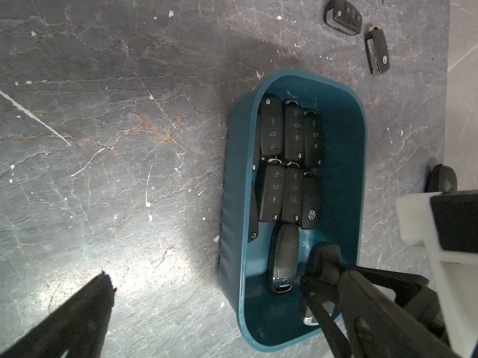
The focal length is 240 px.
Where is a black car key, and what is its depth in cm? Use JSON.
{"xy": [284, 247], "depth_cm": 28.4}
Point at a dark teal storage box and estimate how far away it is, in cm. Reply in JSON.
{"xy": [272, 328], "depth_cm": 24.1}
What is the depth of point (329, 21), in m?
0.321
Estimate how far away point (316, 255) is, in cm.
22.3
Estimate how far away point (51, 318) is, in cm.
7.0
